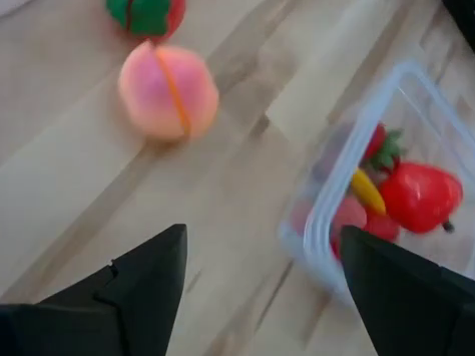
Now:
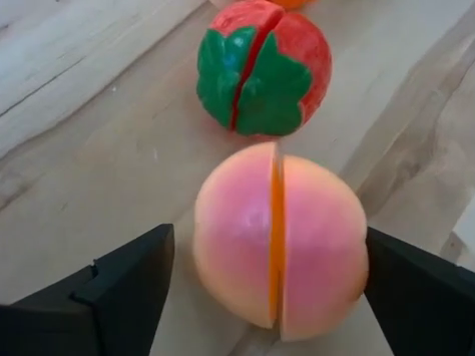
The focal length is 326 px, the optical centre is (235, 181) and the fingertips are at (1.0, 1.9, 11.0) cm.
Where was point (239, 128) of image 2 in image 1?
[131, 29]
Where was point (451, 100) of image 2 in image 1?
[268, 40]
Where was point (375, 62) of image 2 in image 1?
[221, 8]
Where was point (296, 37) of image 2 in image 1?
out of view
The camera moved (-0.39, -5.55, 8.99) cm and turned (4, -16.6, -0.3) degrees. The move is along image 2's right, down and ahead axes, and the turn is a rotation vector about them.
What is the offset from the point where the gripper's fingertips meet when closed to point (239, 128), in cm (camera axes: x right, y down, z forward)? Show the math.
Match in image 1: (131, 29)
Lens distortion: small
With the camera's turn undone = (131, 29) rotated by (-4, 16.6, 0.3) degrees = (231, 62)
Disparity in y = 62 - 128 = -66 px
Pixels from centre = 62 - 181 = -119 px
Depth = (focal length * move down - pixels from centre * move ahead) / disparity = (326 * (-5.55) - (-119) * 8.99) / (-66) = (-1809.3 - (-1069.81)) / (-66) = -739.49 / (-66) = 11.2 cm
Right of the camera = (x - centre x) * depth / focal length = (239 - 235) * 11.2 / 326 = 0.1 cm
Down from the camera = (y - centre y) * depth / focal length = (128 - 181) * 11.2 / 326 = -1.8 cm
From the fingertips = (right, down, depth) - fingertips = (0.1, -1.8, 11.2) - (1.0, 1.9, 11.0) = (-0.9, -3.7, 0.2) cm
Between the fingers? no
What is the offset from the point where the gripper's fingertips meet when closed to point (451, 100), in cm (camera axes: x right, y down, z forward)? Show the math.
Match in image 1: (268, 40)
Lens distortion: small
With the camera's turn undone = (268, 40) rotated by (-4, 16.6, 0.3) degrees = (368, 57)
Disparity in x = 368 - 451 = -83 px
Pixels from centre = 368 - 235 = 133 px
Depth = (focal length * move right - pixels from centre * move ahead) / disparity = (326 * (-0.39) - 133 * 8.99) / (-83) = (-127.14 - 1195.67) / (-83) = -1322.81 / (-83) = 15.9 cm
Right of the camera: about 10.7 cm
Down from the camera: about -4.0 cm
From the fingertips = (right, down, depth) - fingertips = (10.7, -4.0, 15.9) - (1.0, 1.9, 11.0) = (9.7, -5.9, 4.9) cm
Between the fingers? no
